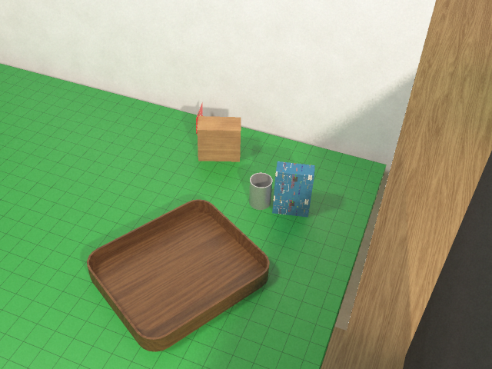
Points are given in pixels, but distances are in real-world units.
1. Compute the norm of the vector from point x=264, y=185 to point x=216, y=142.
159 mm
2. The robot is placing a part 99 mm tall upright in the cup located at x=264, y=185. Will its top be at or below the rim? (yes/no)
no
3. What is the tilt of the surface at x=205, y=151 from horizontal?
90 deg
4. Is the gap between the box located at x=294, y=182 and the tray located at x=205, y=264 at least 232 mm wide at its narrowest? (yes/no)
no
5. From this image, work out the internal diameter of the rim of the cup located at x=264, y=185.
44 mm
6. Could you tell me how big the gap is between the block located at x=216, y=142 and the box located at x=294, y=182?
154 mm
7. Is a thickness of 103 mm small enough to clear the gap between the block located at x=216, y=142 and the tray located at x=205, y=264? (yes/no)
yes
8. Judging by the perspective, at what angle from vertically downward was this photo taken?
47 deg
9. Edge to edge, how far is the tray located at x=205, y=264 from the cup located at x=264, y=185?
84 mm
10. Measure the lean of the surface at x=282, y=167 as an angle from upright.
90 deg
